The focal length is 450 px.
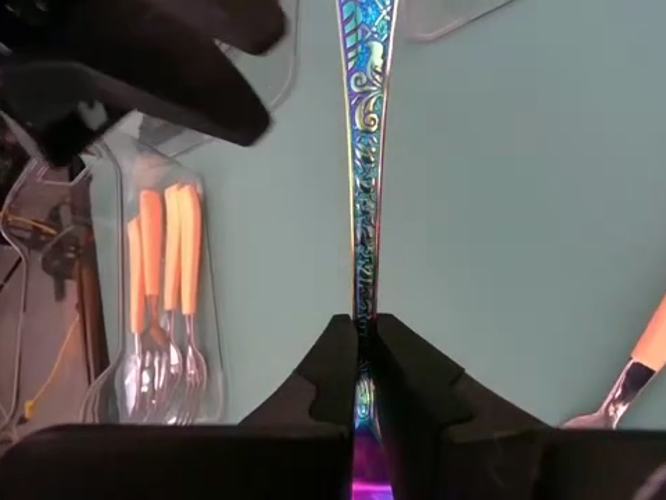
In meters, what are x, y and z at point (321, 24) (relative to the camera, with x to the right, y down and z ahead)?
(-0.009, -0.171, 0.341)

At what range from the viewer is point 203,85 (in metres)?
0.125

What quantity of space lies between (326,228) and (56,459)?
266 millimetres

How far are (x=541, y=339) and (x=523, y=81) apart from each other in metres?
0.132

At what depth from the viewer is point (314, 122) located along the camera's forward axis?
325 mm

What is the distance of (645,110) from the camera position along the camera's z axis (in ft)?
0.652

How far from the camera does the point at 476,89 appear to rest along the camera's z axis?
0.251 meters

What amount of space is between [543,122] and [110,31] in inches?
7.67

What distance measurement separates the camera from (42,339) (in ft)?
8.549

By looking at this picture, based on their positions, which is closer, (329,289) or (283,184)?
(329,289)

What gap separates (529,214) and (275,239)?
0.568 feet

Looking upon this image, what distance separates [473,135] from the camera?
0.246 m

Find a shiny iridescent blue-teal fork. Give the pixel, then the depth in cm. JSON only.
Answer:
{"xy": [362, 153], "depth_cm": 8.6}

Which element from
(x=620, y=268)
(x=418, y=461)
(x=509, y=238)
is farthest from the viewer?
(x=509, y=238)

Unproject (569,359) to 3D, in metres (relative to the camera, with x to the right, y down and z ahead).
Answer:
(0.103, 0.047, 0.197)

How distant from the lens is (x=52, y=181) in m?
0.430

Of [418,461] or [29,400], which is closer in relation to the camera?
[418,461]

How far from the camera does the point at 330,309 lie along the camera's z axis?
0.282 m
